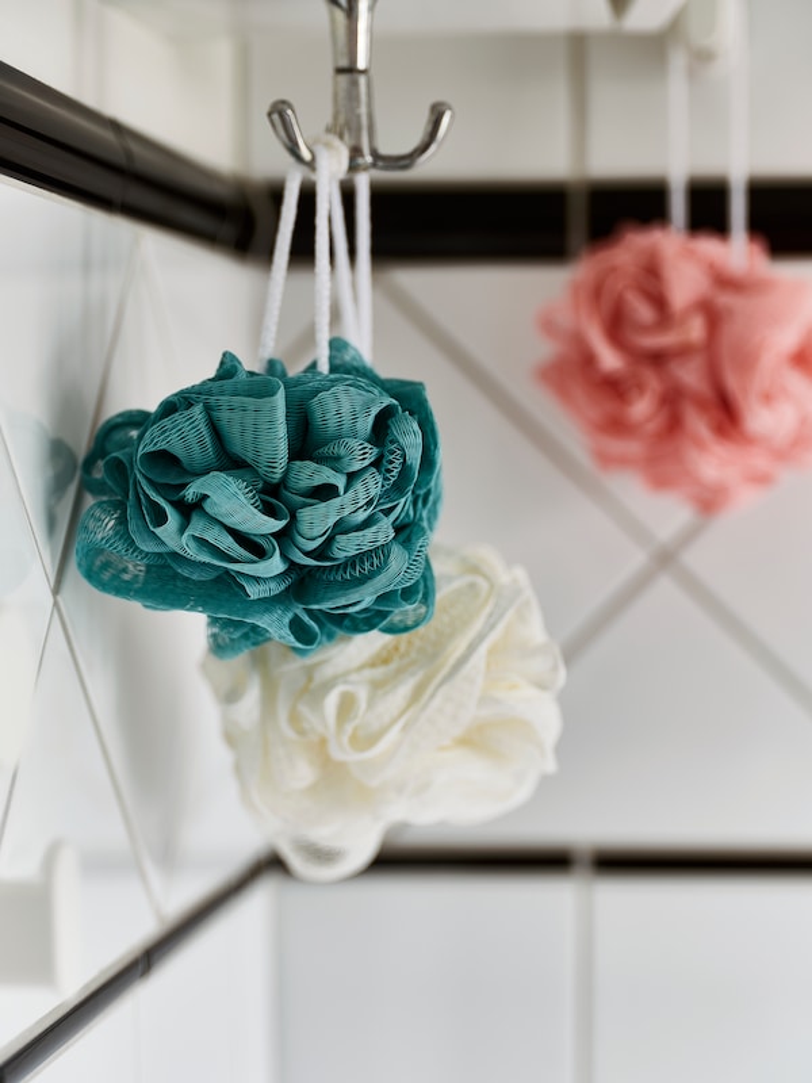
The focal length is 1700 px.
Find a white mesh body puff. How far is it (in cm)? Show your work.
Pixel: (397, 722)
Endpoints: (245, 798), (554, 643)
Apparent span = √((554 − 245)² + (798 − 643)²) = 346 px
Real span ≈ 11.7 cm
Distance from the camera = focal length × real span / apparent span = 1700 × 11.7 / 346 = 57.5 cm
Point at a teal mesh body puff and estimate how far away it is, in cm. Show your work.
Pixel: (271, 504)
Endpoints: (81, 520), (439, 493)
Apparent span = √((439 − 81)² + (520 − 493)²) = 359 px
Real span ≈ 10.8 cm
Distance from the camera = focal length × real span / apparent span = 1700 × 10.8 / 359 = 51.1 cm
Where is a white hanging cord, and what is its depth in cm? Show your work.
Pixel: (324, 182)
Endpoints: (321, 371), (326, 133)
Apparent span = √((326 − 321)² + (371 − 133)²) = 238 px
Real span ≈ 7.8 cm
Distance from the camera = focal length × real span / apparent span = 1700 × 7.8 / 238 = 55.7 cm
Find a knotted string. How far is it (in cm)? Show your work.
Pixel: (324, 271)
Endpoints: (321, 371), (332, 136)
Apparent span = √((332 − 321)² + (371 − 136)²) = 235 px
Real span ≈ 7.9 cm
Distance from the camera = focal length × real span / apparent span = 1700 × 7.9 / 235 = 57.1 cm
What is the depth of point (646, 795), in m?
0.795
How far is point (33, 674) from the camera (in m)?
0.535
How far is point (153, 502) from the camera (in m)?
0.506
